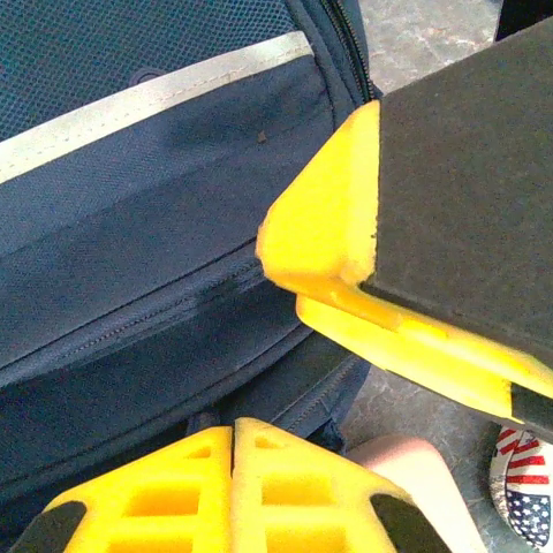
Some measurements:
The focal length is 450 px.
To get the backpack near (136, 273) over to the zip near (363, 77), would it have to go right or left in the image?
right
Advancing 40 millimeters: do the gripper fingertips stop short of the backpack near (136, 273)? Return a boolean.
true
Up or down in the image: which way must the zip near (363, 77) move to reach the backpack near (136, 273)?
down
